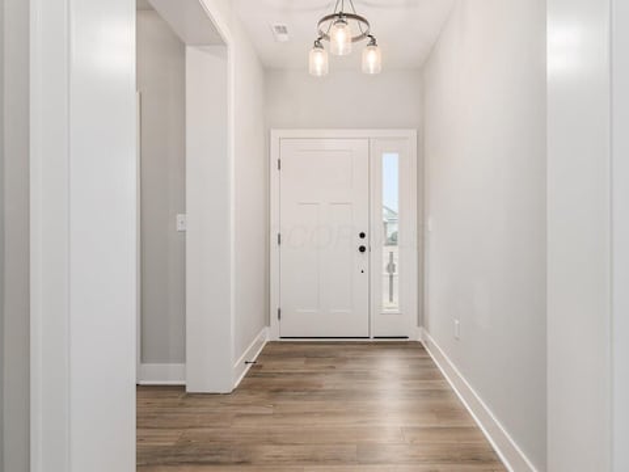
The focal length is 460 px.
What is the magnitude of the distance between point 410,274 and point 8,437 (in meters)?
3.79

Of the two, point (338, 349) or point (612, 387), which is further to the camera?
point (338, 349)

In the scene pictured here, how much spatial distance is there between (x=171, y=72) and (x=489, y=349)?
2722 mm

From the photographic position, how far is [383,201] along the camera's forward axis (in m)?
4.46

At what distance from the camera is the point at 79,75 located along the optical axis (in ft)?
3.34

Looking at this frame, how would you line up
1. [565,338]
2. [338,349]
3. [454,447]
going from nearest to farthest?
1. [565,338]
2. [454,447]
3. [338,349]

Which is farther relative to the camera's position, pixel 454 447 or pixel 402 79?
pixel 402 79

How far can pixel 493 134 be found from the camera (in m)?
2.25

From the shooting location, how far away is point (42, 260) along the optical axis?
97cm

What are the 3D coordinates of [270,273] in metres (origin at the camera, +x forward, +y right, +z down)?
(4.51, -0.42, 0.36)

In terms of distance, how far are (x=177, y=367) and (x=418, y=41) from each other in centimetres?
316

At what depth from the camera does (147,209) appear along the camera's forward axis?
327 cm

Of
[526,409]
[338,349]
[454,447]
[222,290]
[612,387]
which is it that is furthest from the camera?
[338,349]

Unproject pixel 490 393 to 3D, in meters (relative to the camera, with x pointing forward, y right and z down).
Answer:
(2.25, 0.89, 0.80)

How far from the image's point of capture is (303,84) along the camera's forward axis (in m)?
4.50

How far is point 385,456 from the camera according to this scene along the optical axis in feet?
6.82

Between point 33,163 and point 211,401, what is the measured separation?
222 cm

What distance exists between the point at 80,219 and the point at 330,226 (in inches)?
139

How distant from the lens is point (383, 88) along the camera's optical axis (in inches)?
176

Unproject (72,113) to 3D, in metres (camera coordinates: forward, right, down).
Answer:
(1.00, -0.51, -0.26)

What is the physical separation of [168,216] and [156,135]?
57cm

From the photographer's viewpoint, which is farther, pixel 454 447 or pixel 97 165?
pixel 454 447

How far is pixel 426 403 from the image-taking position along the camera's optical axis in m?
2.74
